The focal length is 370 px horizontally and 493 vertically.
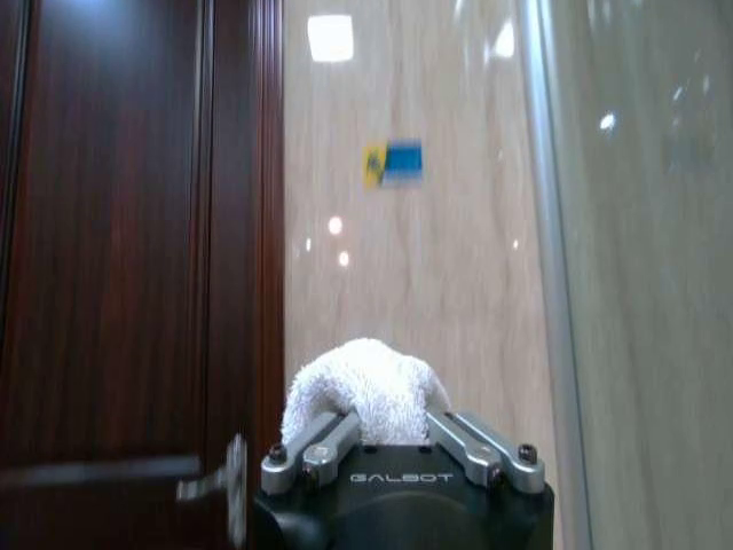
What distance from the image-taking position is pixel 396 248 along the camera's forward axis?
713 mm

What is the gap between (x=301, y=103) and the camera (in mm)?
754

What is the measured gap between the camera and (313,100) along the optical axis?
29.72 inches

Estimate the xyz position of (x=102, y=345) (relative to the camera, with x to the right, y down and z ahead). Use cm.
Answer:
(-55.9, 10.2, 77.1)

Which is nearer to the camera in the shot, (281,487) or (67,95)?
(281,487)

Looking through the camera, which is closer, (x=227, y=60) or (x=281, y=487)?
(x=281, y=487)

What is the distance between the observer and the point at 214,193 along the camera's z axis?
32.29 inches

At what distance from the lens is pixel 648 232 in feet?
2.355

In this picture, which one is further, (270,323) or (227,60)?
(227,60)

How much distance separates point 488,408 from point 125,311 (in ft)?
2.453

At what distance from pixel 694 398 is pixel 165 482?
3.336 ft

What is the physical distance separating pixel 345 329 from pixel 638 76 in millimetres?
702

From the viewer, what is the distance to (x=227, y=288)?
0.792m

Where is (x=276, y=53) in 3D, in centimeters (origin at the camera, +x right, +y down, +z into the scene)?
(-19.1, -34.3, 75.1)

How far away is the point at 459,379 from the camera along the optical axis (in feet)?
2.227

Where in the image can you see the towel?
(360,391)

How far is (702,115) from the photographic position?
2.521ft

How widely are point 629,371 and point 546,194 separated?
0.911ft
